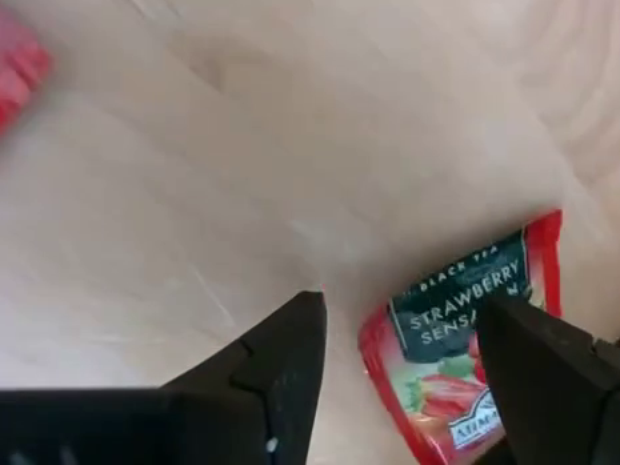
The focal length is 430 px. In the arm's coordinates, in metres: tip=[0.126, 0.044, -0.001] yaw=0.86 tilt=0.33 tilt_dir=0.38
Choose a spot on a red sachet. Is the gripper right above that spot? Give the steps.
Red sachet: at (418, 333)
Where the gripper would land: (387, 277)
Error right in the picture ~ 0.008 m
Error up in the picture ~ -0.017 m
Picture right, in the arm's axes = (cos(yaw), sin(yaw)) = (cos(0.86), sin(0.86)) = (0.652, 0.758)
Picture up, in the arm's axes = (-sin(yaw), cos(yaw)) = (-0.758, 0.652)
Move = error right * picture right + error up * picture up = 0.008 * (0.652, 0.758) + (-0.017) * (-0.758, 0.652) = (0.018, -0.005) m
Goal = tip + move = (0.126, 0.044) + (0.018, -0.005) = (0.144, 0.039) m
Length of the move = sqrt(0.018**2 + (-0.005)**2) = 0.019 m
Lined up (within 0.02 m)? 0.019 < 0.02, so yes
